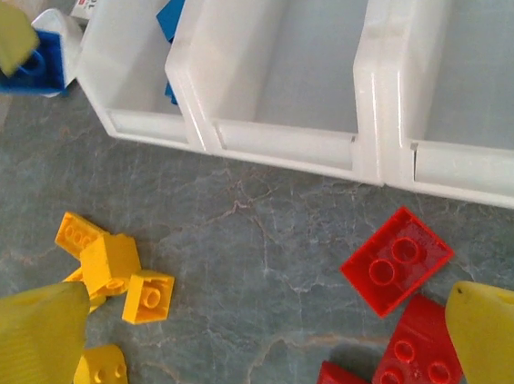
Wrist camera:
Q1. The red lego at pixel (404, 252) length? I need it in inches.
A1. 1.9 inches

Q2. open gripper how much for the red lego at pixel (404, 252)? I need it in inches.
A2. 1.2 inches

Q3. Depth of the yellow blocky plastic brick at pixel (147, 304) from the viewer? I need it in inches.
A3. 10.1 inches

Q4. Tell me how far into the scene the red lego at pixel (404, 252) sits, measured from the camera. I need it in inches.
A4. 7.0 inches

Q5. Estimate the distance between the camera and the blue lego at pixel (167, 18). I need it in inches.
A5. 12.0 inches

